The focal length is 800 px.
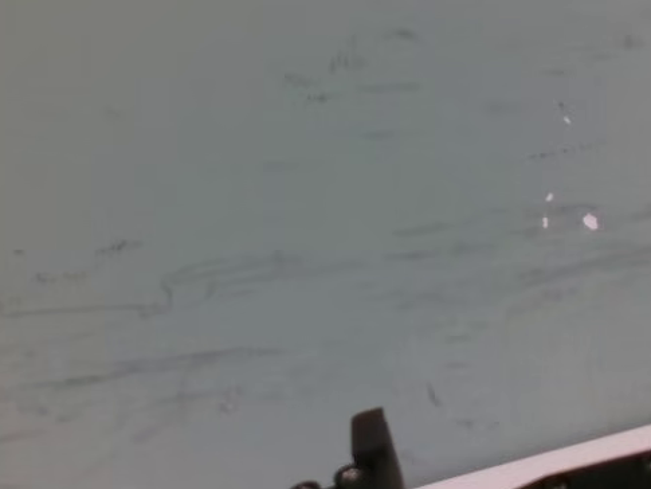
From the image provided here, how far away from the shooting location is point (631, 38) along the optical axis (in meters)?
0.431

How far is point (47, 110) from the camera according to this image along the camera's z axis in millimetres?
385

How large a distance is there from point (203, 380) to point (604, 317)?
0.224 meters

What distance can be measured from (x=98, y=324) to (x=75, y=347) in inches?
0.61

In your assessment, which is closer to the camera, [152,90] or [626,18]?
[152,90]

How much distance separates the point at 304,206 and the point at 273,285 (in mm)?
44

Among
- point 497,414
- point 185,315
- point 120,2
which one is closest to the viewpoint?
point 120,2

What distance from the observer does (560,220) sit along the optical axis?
438mm

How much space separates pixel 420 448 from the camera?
0.442 meters

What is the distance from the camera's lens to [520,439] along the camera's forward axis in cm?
45.2

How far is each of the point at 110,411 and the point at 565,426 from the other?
249 mm

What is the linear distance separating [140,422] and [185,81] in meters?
0.172

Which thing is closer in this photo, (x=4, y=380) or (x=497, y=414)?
(x=4, y=380)

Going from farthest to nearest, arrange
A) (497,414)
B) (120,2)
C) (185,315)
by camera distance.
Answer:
1. (497,414)
2. (185,315)
3. (120,2)

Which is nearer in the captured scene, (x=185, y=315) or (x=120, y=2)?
(x=120, y=2)

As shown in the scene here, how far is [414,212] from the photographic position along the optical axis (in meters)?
0.423

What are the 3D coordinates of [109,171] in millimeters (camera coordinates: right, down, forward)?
(-104, -35, 394)

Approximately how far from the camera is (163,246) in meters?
0.403

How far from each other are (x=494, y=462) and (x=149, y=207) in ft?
0.770

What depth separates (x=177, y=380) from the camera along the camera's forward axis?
1.358 ft

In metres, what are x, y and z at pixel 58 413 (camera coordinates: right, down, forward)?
(-0.131, 0.083, 0.406)

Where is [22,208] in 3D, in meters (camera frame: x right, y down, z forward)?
(-0.143, -0.017, 0.390)

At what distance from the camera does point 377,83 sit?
16.16 inches
